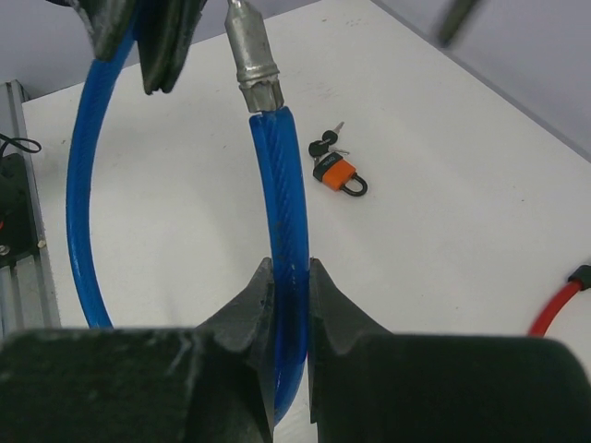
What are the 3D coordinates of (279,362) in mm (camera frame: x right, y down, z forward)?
(-6, 46, 119)

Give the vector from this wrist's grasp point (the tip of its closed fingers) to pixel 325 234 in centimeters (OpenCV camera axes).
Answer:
(3.7, -0.4, 30.5)

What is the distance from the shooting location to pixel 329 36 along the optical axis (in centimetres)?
68.8

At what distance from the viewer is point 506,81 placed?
1.938 feet

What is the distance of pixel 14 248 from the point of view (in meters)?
0.457

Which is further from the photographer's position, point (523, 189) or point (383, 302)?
point (523, 189)

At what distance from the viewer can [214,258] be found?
445mm

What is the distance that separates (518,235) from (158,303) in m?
0.442

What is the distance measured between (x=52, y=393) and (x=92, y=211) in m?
0.532

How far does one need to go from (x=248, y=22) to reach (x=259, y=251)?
371mm

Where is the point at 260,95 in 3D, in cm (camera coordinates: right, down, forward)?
(-0.9, -3.3, 9.3)

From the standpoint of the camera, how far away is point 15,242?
18.18 inches

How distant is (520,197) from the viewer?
469 millimetres

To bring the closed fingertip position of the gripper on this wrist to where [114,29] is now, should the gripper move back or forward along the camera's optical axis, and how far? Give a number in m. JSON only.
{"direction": "back", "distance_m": 0.042}

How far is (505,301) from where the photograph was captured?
0.398 metres

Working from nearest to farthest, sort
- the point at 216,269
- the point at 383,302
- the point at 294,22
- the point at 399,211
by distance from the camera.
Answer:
1. the point at 383,302
2. the point at 216,269
3. the point at 399,211
4. the point at 294,22

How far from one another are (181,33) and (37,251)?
1.530 ft

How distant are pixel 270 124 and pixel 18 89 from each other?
2.591 ft

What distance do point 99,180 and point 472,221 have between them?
1.708ft

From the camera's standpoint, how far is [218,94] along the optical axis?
612 mm

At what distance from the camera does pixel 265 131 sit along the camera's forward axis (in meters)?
0.097

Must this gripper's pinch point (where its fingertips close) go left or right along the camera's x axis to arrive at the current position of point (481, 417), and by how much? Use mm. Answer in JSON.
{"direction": "right", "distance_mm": 17}

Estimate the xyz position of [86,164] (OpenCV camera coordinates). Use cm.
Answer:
(-10.7, -3.0, 18.1)

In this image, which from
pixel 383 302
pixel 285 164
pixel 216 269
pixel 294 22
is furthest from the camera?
pixel 294 22

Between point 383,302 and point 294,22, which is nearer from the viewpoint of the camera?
point 383,302

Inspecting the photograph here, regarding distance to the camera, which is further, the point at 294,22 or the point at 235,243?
the point at 294,22

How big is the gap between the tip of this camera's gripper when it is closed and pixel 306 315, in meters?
0.035
